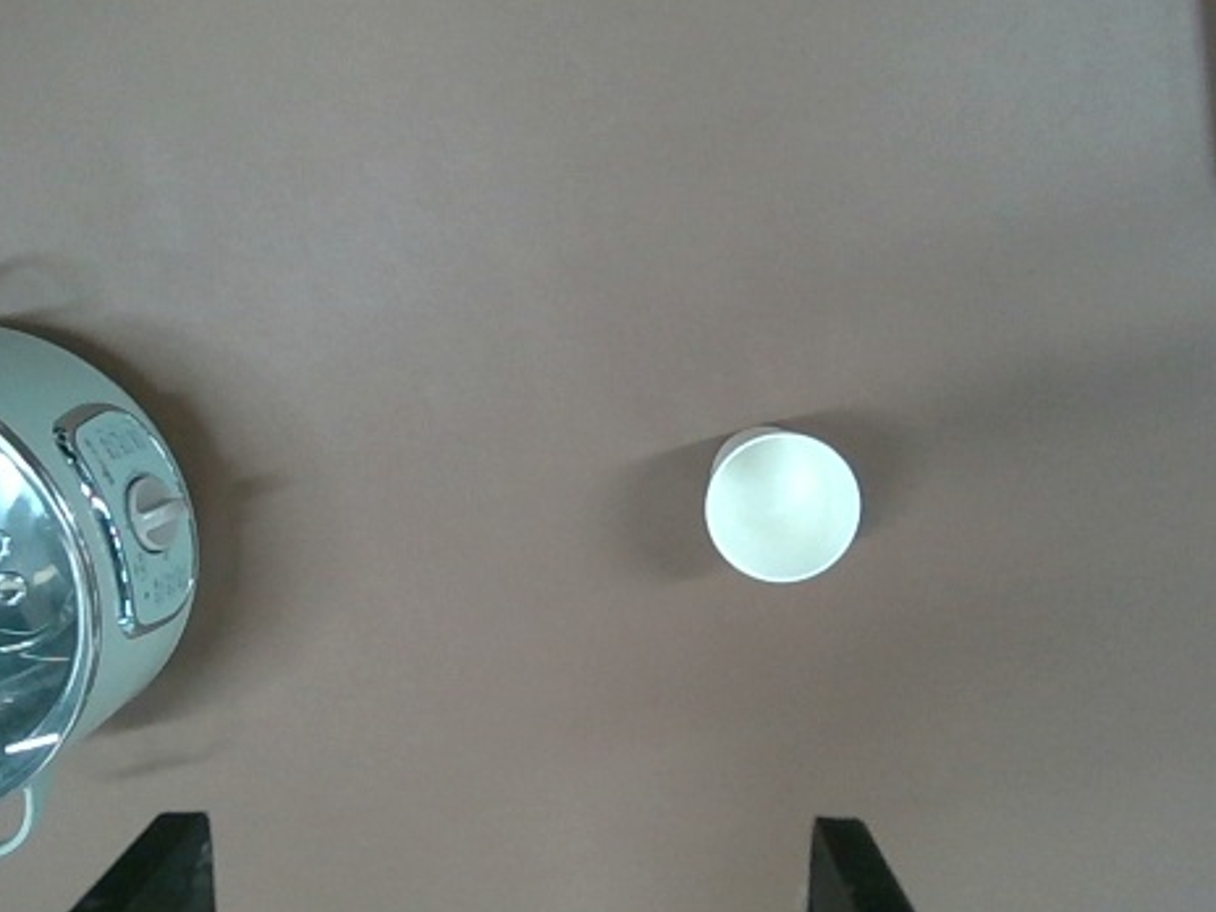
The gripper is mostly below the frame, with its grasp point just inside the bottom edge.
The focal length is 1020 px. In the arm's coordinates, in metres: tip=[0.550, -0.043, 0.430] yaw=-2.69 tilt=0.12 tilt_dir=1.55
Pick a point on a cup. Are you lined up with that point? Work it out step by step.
Cup: at (784, 501)
Spot straight below the gripper: (597, 449)
Error right in the image: about 0.096 m
Error up in the image: about -0.014 m
Image right, in the arm's axes = (cos(yaw), sin(yaw)) = (cos(-2.69), sin(-2.69)) = (-0.900, -0.436)
Image up, in the arm's axes = (-sin(yaw), cos(yaw)) = (0.436, -0.900)
Move = error right * image right + error up * image up = 0.096 * (-0.900, -0.436) + (-0.014) * (0.436, -0.900) = (-0.093, -0.029) m
Goal = tip + move = (0.550, -0.043) + (-0.093, -0.029) = (0.457, -0.072) m
Length of the move = sqrt((-0.093)^2 + (-0.029)^2) = 0.097 m
Lined up (within 0.02 m)? 0.097 >= 0.02, so no
